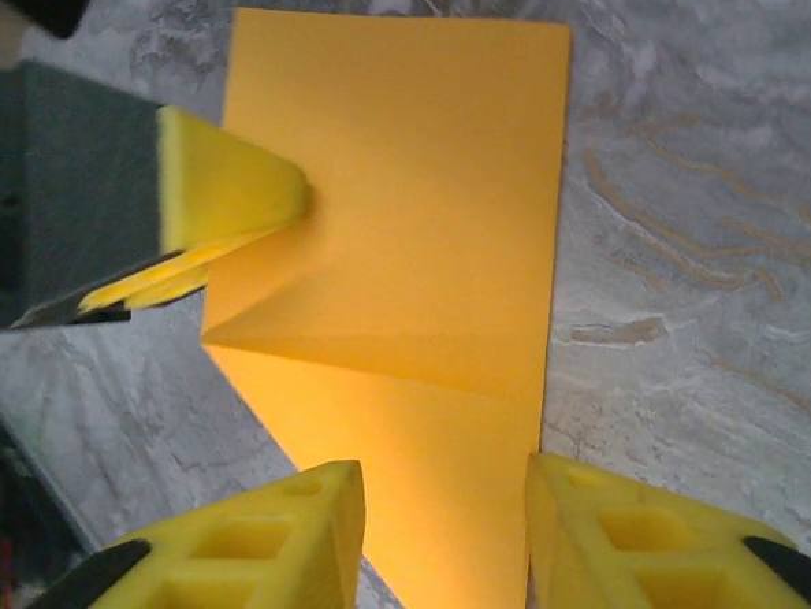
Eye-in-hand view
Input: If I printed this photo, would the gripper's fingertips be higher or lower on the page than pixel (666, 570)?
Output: higher
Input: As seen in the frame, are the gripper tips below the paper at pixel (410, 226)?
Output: yes
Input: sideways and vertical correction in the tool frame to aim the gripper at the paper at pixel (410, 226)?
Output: left: 0.009 meters and up: 0.020 meters
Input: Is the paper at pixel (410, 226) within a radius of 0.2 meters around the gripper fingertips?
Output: yes
